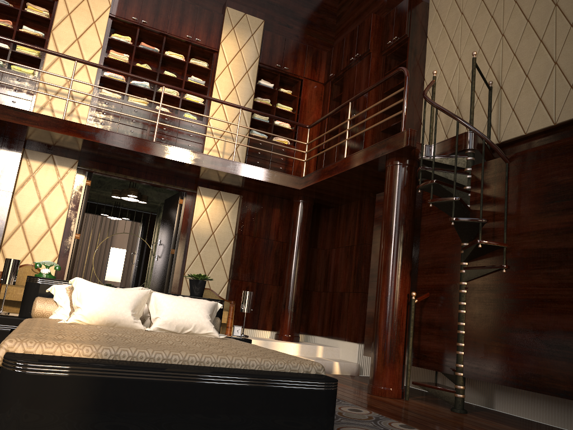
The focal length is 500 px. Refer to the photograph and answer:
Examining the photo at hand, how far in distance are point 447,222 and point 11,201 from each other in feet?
15.6

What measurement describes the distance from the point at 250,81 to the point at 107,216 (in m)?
3.14

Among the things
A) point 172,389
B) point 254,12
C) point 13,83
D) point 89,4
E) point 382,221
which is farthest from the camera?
point 254,12

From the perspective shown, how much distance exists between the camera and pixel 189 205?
6661 mm

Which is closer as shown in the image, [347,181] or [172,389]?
[172,389]

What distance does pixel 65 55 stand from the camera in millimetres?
5439

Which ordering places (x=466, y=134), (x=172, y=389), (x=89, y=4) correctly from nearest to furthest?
1. (x=172, y=389)
2. (x=466, y=134)
3. (x=89, y=4)

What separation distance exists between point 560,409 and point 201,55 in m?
6.10

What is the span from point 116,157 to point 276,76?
9.47 feet

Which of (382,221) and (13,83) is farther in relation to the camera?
(13,83)

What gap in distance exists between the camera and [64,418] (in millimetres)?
1758

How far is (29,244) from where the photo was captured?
568cm

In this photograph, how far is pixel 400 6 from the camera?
6.42m

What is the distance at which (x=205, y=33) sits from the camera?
702 cm

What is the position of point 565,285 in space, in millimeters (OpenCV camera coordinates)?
(1881, 473, 3346)

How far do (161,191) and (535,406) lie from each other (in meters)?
5.90

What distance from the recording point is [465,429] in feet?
10.8

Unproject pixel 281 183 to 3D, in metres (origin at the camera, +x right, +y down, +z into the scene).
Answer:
(-0.07, -0.40, 6.31)

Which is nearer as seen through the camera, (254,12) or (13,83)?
(13,83)

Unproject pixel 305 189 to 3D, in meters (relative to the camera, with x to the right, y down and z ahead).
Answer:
(0.24, -0.33, 6.37)

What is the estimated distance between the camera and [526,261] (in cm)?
366

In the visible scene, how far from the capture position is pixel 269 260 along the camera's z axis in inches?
268

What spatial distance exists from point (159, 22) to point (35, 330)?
5.43m
